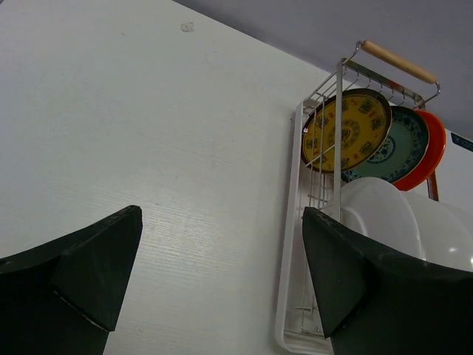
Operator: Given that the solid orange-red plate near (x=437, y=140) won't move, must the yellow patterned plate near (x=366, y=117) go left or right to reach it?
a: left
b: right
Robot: b
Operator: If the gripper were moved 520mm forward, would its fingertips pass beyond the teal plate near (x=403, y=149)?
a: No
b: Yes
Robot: b
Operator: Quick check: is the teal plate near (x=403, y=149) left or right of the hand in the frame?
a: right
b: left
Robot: a
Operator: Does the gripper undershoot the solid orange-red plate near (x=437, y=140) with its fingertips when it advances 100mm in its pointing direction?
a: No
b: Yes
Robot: b
